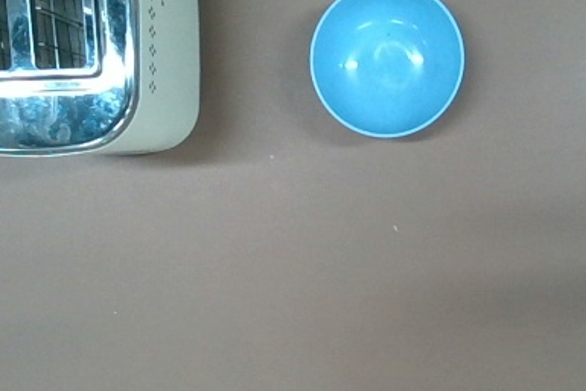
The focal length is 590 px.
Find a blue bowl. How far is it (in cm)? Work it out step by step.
Position in the image: (388, 49)
Edges: (311, 59), (463, 59)
Size in pixels = 463 - 311 = 152 px
True size: about 13.7 cm
Depth = focal length * true size / size in pixels = 590 * 13.7 / 152 = 53.2 cm
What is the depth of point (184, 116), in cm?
52.6
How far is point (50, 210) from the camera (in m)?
0.587
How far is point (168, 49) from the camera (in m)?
0.462
